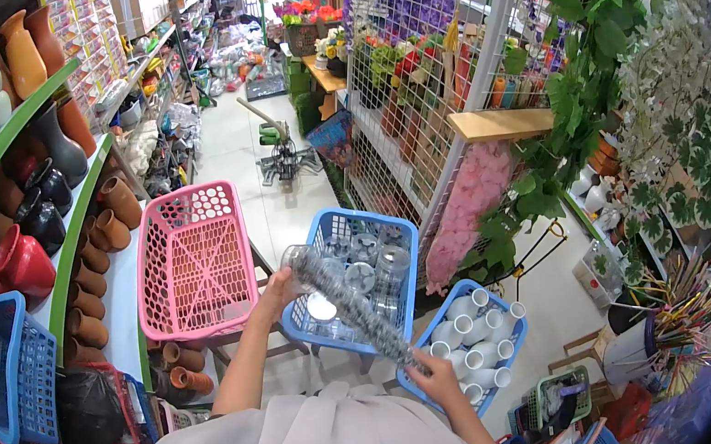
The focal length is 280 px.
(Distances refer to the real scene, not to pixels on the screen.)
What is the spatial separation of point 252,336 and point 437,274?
70.0 centimetres

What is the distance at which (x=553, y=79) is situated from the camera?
0.426 metres

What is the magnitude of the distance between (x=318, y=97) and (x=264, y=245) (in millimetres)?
1223

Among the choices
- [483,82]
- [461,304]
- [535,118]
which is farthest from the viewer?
[461,304]

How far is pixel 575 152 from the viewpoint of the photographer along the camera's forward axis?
1.926ft

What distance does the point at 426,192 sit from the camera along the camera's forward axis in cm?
98.4

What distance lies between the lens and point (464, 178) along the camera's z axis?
0.706 m

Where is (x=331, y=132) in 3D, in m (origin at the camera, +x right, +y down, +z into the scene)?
(-0.123, -0.476, 1.445)

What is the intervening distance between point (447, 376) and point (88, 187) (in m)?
1.082

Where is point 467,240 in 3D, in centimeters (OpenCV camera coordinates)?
(34.2, 5.9, 81.0)

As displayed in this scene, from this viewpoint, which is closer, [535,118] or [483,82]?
[483,82]

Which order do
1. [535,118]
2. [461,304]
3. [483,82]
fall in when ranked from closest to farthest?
[483,82]
[535,118]
[461,304]

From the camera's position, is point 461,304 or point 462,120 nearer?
point 462,120

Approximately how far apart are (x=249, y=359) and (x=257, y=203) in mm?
1586

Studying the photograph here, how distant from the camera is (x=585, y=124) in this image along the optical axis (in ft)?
1.701

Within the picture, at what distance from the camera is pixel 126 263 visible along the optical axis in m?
0.828

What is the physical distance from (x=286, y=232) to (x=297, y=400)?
4.906ft

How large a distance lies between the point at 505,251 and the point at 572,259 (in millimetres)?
1391

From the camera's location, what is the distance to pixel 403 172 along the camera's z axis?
3.584 feet

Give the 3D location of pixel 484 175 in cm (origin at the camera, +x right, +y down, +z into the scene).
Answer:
(33.7, -11.7, 66.9)

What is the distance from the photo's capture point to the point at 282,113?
2577mm

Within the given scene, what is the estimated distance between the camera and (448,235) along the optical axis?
827mm
